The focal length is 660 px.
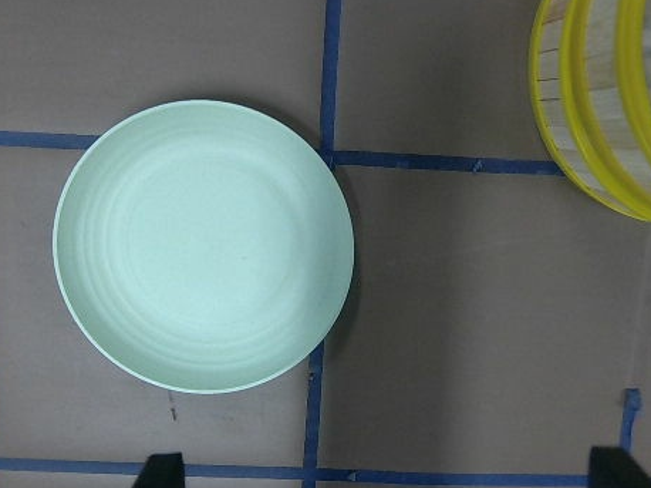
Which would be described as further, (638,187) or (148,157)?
(148,157)

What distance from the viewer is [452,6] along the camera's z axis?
0.440 m

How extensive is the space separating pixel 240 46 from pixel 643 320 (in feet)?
1.160

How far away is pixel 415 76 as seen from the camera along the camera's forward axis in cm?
44.8

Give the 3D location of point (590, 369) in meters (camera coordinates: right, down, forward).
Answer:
(0.199, 0.094, 0.494)

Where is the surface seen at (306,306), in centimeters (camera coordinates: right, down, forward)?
(-1.4, 4.4, 46.8)

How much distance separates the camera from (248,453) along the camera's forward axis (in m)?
0.498

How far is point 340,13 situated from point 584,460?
0.380 m

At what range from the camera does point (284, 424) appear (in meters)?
0.494

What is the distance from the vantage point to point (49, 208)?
1.509 ft

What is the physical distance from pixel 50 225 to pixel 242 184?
0.453 feet

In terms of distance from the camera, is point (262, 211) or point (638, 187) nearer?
point (638, 187)

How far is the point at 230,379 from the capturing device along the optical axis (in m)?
0.468

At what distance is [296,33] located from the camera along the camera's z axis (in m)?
0.440

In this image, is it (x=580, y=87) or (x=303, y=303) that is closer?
(x=580, y=87)

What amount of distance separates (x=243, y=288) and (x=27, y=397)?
180 mm

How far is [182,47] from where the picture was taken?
0.441 meters

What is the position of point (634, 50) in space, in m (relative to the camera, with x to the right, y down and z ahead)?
(0.152, -0.095, 0.319)

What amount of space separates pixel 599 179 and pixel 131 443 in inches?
14.81

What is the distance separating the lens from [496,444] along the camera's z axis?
1.651 ft

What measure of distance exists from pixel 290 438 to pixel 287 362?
69 mm
